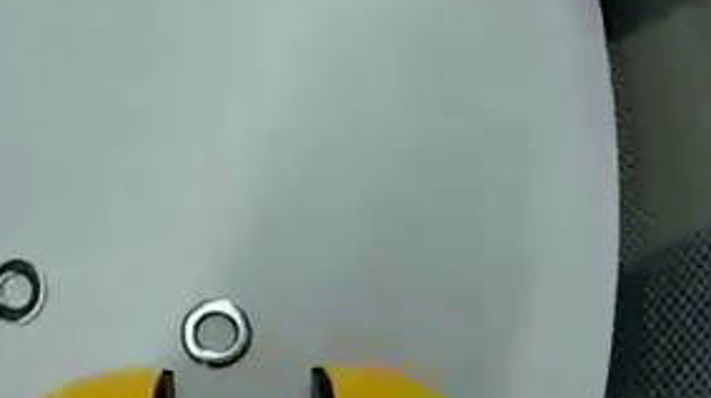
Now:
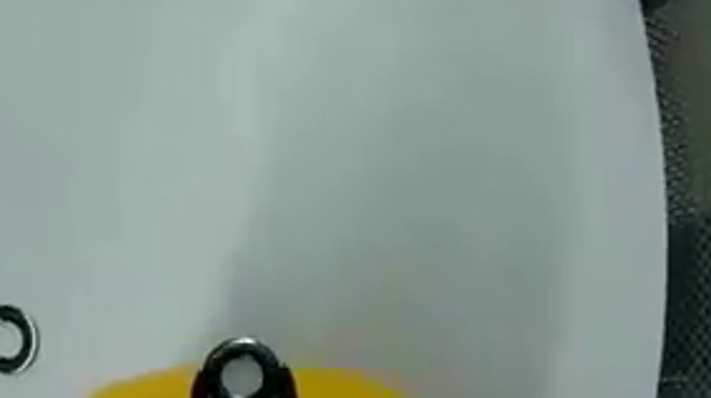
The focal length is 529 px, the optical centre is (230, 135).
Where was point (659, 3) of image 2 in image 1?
[625, 34]
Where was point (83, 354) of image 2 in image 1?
[88, 313]
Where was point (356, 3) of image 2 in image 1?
[347, 16]
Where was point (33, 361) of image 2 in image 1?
[40, 311]
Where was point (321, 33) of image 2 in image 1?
[315, 40]
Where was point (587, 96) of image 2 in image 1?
[549, 109]
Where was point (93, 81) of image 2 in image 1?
[110, 67]
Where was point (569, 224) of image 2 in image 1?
[527, 218]
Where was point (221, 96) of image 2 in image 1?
[224, 87]
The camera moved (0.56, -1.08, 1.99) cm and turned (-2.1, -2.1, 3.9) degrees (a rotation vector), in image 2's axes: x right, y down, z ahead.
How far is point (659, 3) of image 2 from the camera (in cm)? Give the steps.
Same point in image 1: (625, 34)
Lens distortion: too large to triangulate
Estimated depth ≈ 15.3 cm
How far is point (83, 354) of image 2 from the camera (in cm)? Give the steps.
Same point in image 1: (88, 313)
Lens distortion: too large to triangulate
Estimated depth ≈ 13.1 cm
